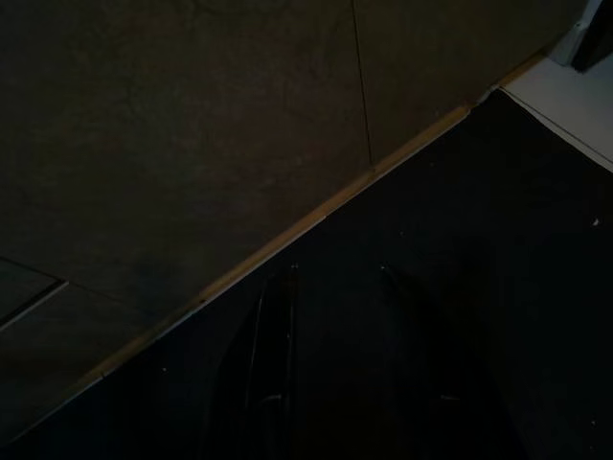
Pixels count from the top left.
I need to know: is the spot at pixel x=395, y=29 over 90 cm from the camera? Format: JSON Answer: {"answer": false}
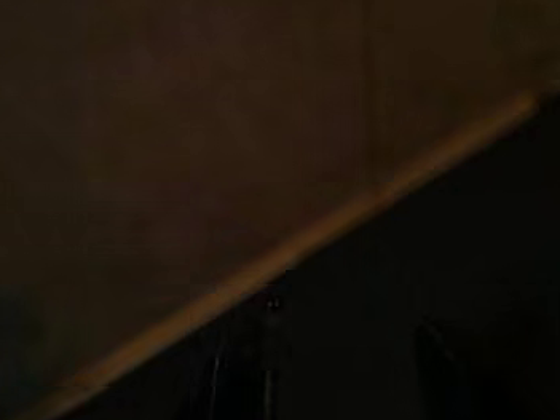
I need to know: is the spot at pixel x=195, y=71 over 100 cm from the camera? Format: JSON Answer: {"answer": false}
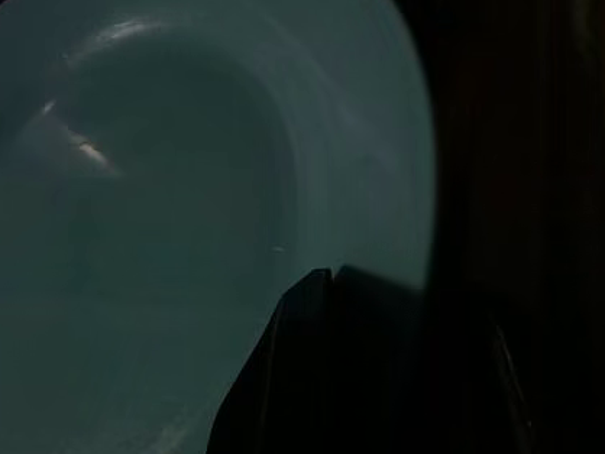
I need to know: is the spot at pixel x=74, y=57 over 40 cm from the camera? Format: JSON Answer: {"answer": false}
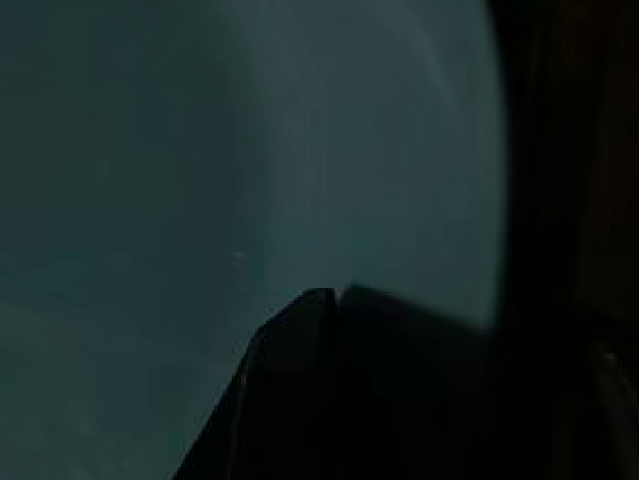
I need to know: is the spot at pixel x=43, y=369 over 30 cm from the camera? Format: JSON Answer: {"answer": false}
